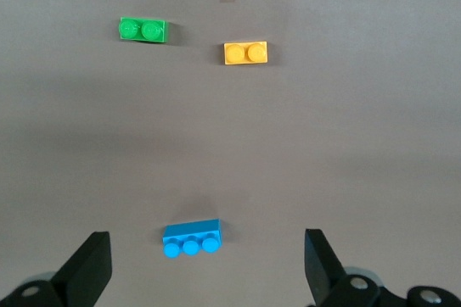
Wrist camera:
Input: Lateral shift needed to align the end effector with the yellow block? Spell it out.
Output: two centimetres right
Input: How far from the tips of my gripper is the green brick? Spell it out.
Output: thirty-seven centimetres
